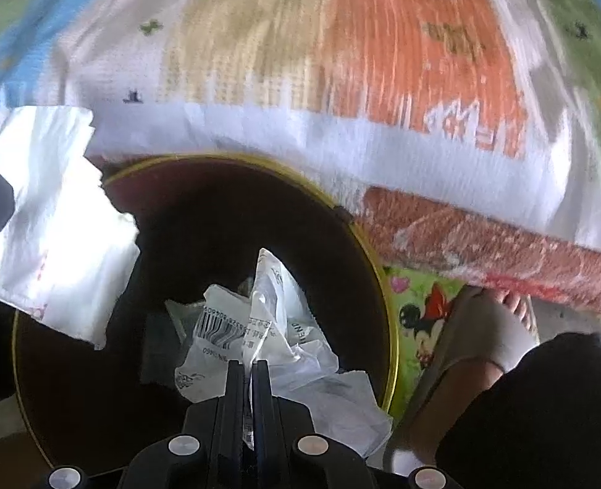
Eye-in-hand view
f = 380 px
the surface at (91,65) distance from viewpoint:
203mm
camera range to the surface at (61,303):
111mm
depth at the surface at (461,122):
198mm
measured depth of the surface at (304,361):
133mm
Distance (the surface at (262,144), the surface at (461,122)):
118mm
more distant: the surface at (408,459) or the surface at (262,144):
the surface at (408,459)
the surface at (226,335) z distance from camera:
127mm
